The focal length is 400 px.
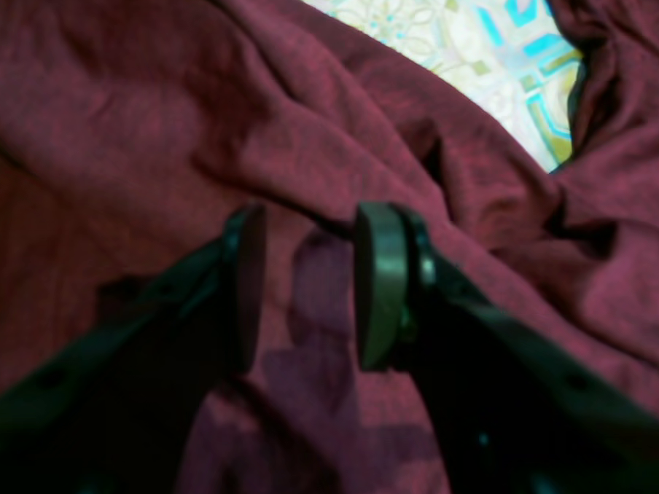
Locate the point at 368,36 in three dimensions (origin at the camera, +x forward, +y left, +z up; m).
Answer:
(0.177, -0.017, 0.093)

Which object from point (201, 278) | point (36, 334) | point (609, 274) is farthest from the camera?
point (609, 274)

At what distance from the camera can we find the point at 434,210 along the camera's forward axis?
167 mm

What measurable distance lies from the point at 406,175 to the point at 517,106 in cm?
7.0

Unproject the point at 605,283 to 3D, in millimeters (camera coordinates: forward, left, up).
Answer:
(165, -114, -15)

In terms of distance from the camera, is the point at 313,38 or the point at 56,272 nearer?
the point at 56,272

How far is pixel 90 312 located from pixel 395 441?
12.5cm

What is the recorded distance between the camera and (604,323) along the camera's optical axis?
164mm

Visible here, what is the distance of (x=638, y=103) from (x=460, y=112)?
0.094 meters

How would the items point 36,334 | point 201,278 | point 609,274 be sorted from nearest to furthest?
1. point 201,278
2. point 36,334
3. point 609,274

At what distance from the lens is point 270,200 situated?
15.9 cm

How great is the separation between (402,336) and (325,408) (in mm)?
72

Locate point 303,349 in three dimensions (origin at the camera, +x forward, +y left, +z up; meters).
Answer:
(0.153, 0.010, -0.040)

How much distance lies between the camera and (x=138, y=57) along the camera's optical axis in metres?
0.160

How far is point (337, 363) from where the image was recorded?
154 millimetres

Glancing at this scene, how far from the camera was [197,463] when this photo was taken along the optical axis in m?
0.142

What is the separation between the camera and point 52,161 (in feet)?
0.476

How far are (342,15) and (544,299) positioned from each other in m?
0.153

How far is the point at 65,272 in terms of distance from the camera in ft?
0.473

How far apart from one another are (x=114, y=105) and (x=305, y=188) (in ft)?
0.270

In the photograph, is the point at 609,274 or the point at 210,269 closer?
the point at 210,269

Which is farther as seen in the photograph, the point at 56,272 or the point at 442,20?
the point at 442,20

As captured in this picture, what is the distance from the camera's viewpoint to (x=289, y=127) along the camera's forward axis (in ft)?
0.516
